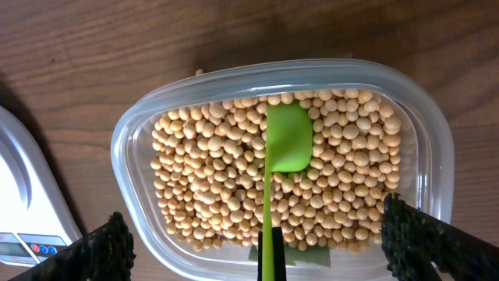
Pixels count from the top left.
Along the approach axis only, how far from the fingertips to the white scale at (39, 229)?
1. 5.2 inches
2. 8.1 inches
Answer: 1
how to center the jaws on the green spoon at (288, 154)? left or right, up or down, how much
1. right: 0.9 inches / up: 0.3 inches
2. left: 0.9 inches / up: 0.3 inches
Answer: 1
Which way to the white scale at (39, 229) from the tool tip, left or right?
1. right
2. left
Answer: 2
